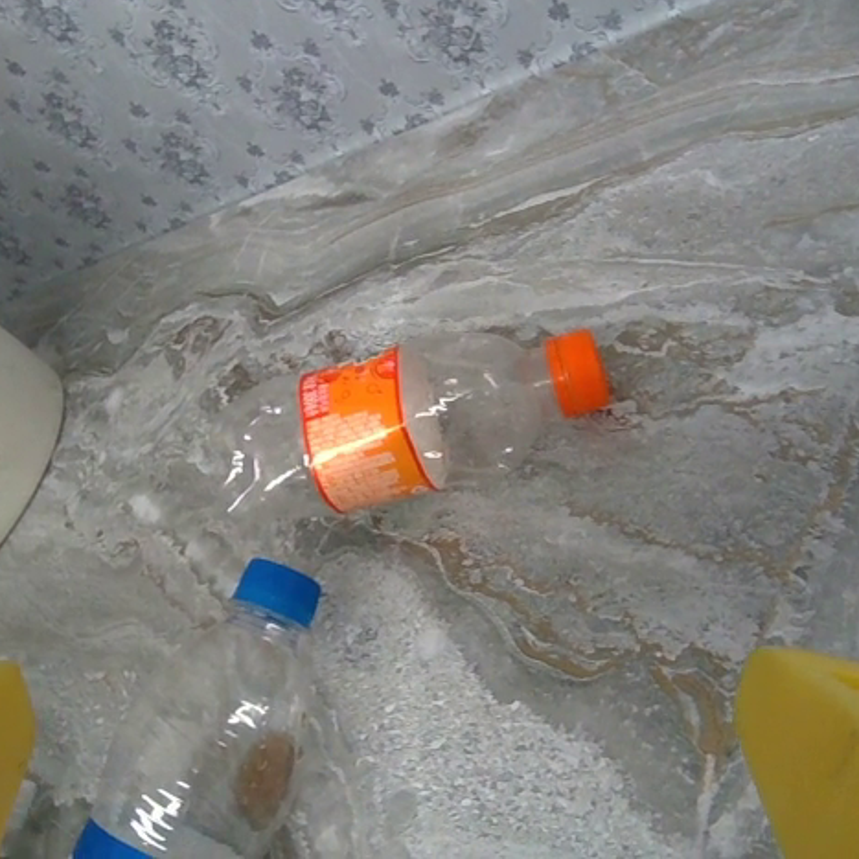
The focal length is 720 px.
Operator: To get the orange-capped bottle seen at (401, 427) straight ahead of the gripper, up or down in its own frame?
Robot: down
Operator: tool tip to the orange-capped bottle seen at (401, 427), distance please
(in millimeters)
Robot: 168 millimeters
